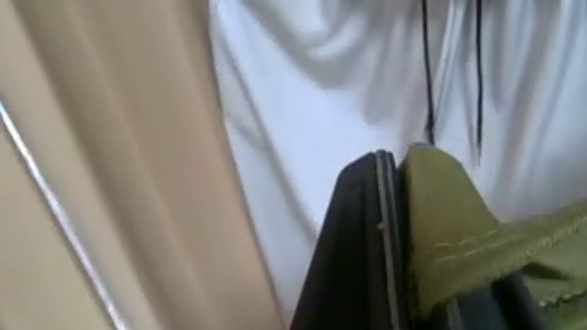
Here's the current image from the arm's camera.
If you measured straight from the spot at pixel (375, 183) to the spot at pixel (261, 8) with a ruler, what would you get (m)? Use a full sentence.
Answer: The segment joining the spot at pixel (375, 183) and the spot at pixel (261, 8) has a length of 0.531 metres.
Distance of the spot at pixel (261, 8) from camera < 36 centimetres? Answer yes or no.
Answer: No.
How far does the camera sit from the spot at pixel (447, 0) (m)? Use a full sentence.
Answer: The distance from the camera to the spot at pixel (447, 0) is 0.516 metres.
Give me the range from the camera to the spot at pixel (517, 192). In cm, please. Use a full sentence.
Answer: The camera is separated from the spot at pixel (517, 192) by 58.1 centimetres.
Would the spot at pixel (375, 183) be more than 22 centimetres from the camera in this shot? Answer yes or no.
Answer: No.
